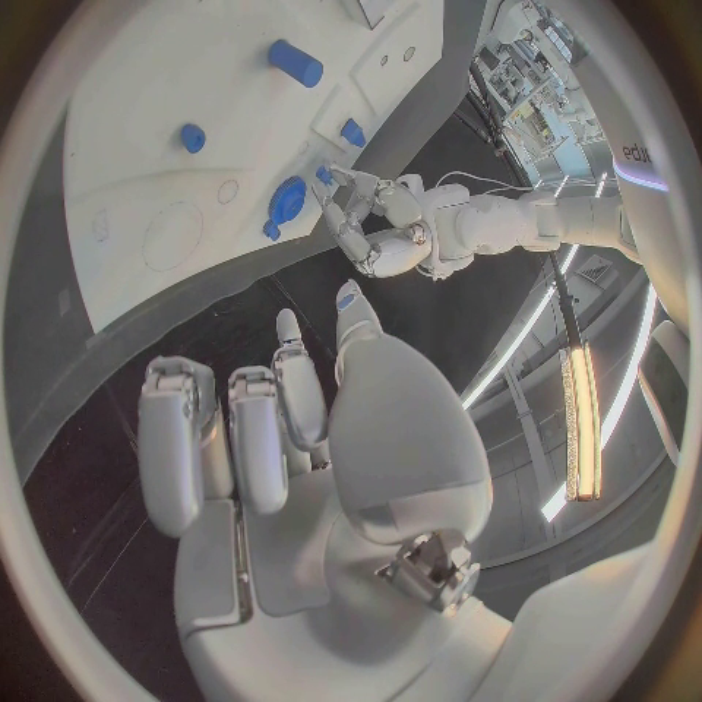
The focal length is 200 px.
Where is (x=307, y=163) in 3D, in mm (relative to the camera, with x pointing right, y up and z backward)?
(-48, 202, -219)

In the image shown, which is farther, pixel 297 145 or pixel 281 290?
pixel 281 290

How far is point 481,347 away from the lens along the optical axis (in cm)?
97.3

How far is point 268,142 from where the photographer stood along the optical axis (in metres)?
0.145

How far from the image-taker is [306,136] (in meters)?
0.177

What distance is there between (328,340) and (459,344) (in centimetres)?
71.0

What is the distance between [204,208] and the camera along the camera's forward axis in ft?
0.477

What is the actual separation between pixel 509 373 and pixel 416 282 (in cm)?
226.8

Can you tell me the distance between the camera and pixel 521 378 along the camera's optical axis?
6.518 feet

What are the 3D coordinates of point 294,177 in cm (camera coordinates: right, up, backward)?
(-6.5, 18.4, -22.0)

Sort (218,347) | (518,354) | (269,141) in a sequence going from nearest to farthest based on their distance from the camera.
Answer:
(269,141), (218,347), (518,354)

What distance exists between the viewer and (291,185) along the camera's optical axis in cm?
21.8

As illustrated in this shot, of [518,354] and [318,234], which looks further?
[518,354]

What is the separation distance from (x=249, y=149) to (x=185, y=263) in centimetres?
12.2

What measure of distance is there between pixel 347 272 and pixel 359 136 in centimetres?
68.5

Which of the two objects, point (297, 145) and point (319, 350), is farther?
point (319, 350)

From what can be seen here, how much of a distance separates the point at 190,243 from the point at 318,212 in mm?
274

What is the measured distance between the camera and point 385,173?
48.5cm

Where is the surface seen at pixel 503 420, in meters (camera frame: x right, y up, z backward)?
(2.133, -0.744, -2.077)

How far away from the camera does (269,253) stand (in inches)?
13.20

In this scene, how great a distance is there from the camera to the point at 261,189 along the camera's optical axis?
7.57 inches

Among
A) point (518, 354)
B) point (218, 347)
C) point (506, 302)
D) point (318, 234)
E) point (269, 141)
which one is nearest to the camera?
point (269, 141)

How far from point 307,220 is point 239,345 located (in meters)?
0.483
